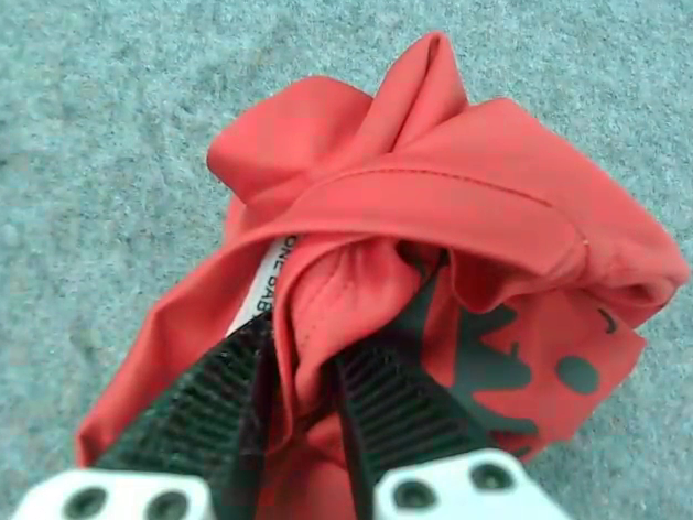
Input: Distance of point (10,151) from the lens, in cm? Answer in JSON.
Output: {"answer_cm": 15.4}
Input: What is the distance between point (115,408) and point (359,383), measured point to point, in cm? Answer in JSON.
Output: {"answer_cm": 6.1}
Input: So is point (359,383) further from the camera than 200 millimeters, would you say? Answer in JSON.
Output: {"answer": false}
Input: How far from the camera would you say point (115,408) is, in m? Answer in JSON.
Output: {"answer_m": 0.120}
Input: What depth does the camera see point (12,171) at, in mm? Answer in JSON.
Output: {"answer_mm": 153}
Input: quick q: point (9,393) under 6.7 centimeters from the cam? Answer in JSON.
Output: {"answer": false}
